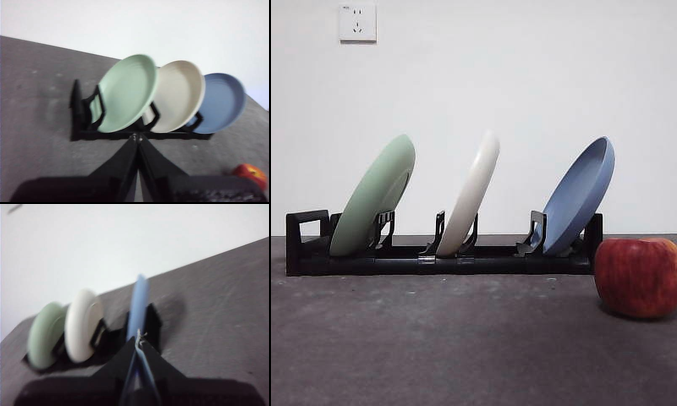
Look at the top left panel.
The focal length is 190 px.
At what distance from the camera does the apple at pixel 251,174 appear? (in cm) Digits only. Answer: 42
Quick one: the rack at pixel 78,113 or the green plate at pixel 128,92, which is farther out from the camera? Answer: green plate
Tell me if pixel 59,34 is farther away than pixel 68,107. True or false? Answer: true
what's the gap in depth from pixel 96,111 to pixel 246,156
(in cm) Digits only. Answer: 10
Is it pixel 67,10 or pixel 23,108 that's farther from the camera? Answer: pixel 67,10
